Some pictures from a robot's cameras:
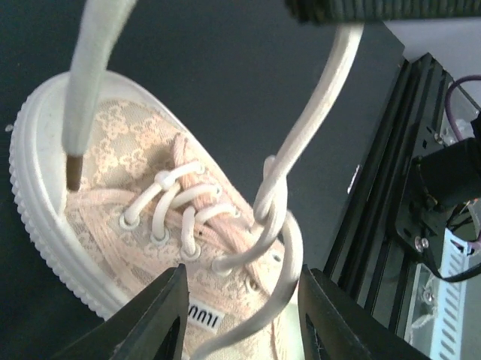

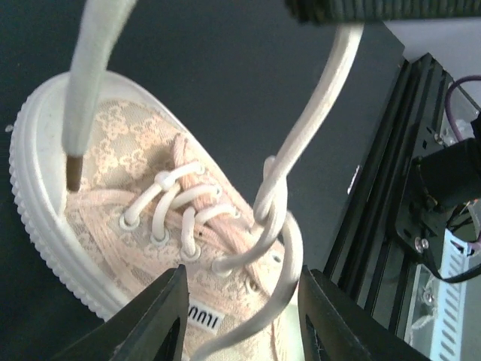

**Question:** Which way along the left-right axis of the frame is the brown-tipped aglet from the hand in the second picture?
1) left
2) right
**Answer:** 1

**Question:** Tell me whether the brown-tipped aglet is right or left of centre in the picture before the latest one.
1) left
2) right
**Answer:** 1

